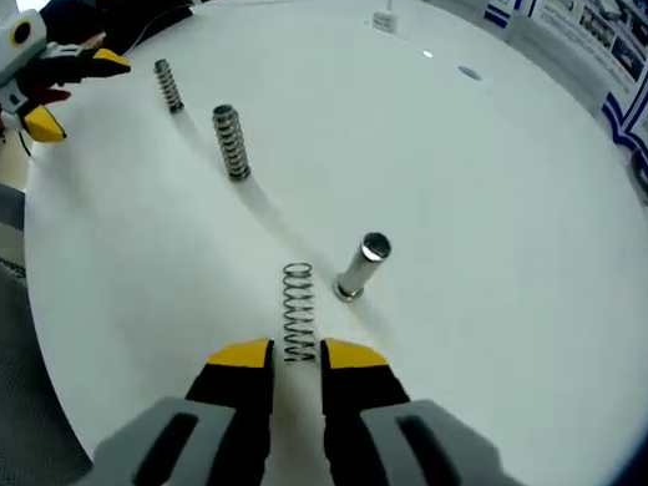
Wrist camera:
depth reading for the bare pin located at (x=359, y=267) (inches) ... 4
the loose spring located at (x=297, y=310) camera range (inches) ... 5
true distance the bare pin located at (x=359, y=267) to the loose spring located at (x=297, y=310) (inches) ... 2
